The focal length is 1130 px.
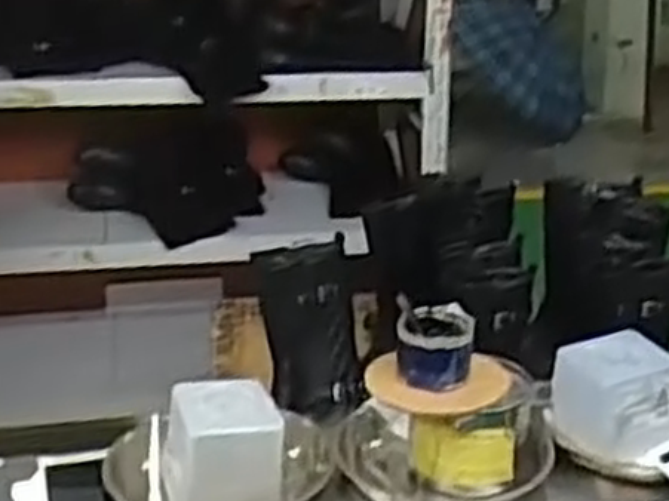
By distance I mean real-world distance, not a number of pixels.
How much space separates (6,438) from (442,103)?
1.085 m

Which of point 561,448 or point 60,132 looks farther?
point 60,132

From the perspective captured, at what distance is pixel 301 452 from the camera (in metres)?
1.310

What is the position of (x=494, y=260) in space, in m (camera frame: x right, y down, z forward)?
(0.227, 0.014, 1.586)

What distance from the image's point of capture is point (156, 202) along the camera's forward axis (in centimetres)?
252.5

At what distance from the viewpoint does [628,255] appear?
157.8 centimetres

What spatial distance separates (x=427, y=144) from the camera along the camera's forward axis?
2412mm

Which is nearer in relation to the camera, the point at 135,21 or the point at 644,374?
the point at 644,374

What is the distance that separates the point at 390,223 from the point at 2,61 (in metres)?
1.049

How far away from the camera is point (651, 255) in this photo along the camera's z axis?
1.593 m

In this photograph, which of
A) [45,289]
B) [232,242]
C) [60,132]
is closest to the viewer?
[232,242]

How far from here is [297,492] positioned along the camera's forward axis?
1279 millimetres

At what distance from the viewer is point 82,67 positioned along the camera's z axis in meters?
2.365

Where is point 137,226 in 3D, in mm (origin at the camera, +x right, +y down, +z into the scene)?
(-429, -54, 2495)

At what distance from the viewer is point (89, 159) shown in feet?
8.510

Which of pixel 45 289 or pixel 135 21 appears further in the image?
pixel 45 289

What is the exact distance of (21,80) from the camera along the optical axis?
233.7cm

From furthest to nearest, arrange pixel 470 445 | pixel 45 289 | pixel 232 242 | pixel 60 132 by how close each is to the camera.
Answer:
pixel 45 289 > pixel 60 132 > pixel 232 242 > pixel 470 445

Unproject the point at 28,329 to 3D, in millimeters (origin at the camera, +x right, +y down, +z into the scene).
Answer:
(-755, 195, 2867)

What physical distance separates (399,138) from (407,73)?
0.358 m

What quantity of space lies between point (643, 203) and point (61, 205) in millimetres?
1432

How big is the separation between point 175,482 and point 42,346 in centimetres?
174.5

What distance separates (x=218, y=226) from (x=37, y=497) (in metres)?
1.272
